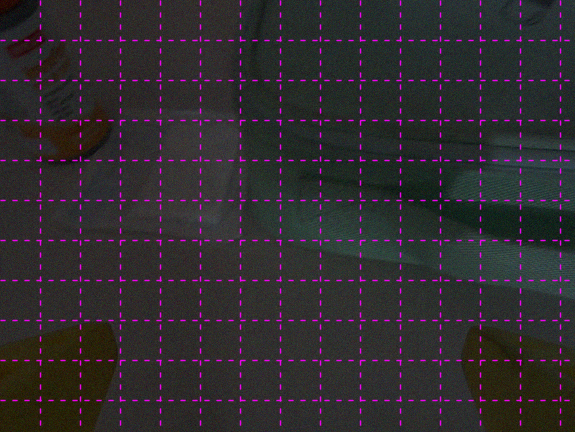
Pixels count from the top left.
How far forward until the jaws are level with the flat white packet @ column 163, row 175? Around 13.1 cm
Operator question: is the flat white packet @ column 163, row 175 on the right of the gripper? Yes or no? No
